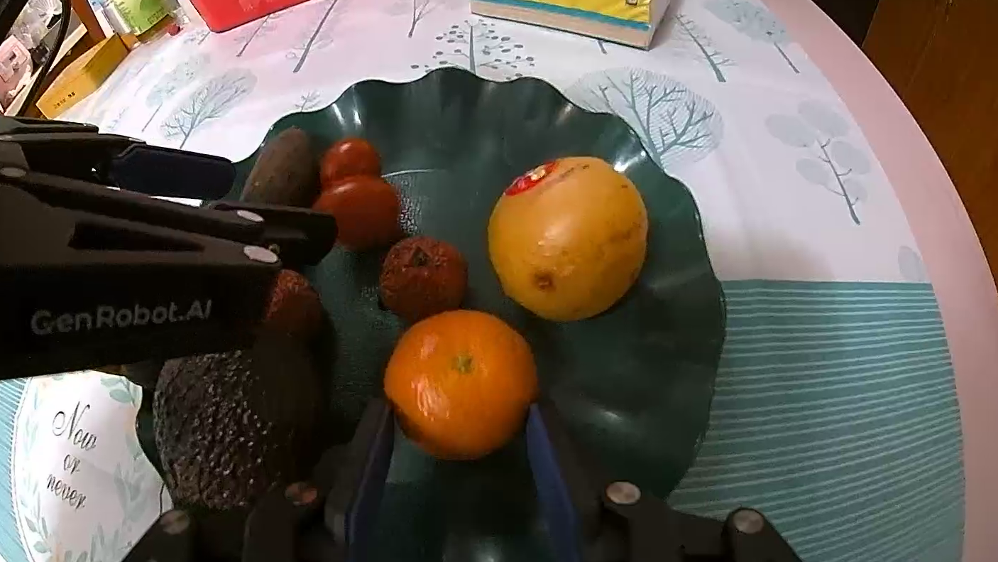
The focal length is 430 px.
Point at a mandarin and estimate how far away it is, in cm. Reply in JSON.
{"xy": [462, 384], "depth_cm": 10.4}
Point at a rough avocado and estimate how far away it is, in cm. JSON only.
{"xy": [221, 434], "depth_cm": 10.6}
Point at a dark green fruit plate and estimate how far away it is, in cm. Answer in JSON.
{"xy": [686, 235], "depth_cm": 13.9}
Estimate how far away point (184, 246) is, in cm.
6.6
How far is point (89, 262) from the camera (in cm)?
4.5
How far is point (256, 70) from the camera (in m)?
0.294
